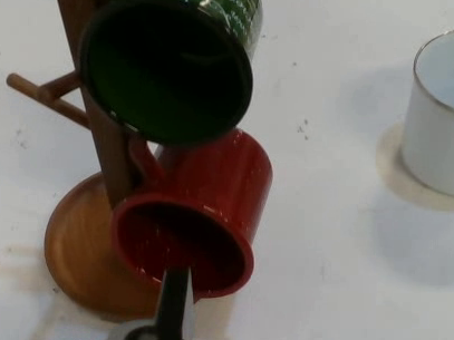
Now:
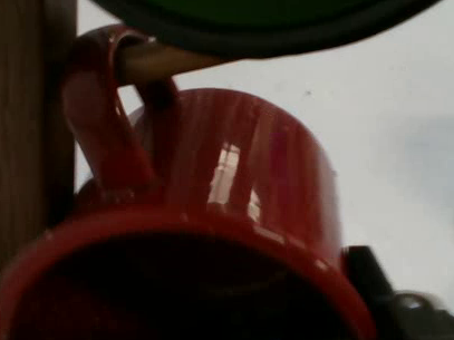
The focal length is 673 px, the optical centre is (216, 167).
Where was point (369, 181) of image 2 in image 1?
[328, 124]
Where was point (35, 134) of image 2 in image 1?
[124, 156]
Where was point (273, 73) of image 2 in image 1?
[273, 50]
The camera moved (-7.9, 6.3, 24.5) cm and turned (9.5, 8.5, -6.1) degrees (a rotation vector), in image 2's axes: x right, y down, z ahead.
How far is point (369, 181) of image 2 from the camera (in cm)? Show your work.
Same point in image 1: (328, 124)
Lens distortion: small
With the camera's turn undone = (328, 124) rotated by (-9.5, -8.5, 6.1) degrees = (225, 242)
Parallax in x = 225 - 369 = -144 px
Pixels from centre = 225 - 216 = 9 px
Depth = (focal length * move right - pixels from centre * move ahead) / parallax = (673 * (-7.9) - 9 * 24.5) / (-144) = (-5316.7 - 220.5) / (-144) = -5537.2 / (-144) = 38.5 cm
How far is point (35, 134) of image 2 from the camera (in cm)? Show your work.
Same point in image 1: (124, 156)
Lens distortion: small
With the camera's turn undone = (124, 156) rotated by (-9.5, -8.5, 6.1) degrees = (14, 254)
Parallax in y = 254 - 134 = 120 px
Pixels from centre = 254 - 167 = 87 px
Depth = (focal length * move down - pixels from centre * move ahead) / parallax = (673 * 6.3 - 87 * 24.5) / 120 = (4239.9 - 2131.5) / 120 = 2108.4 / 120 = 17.6 cm
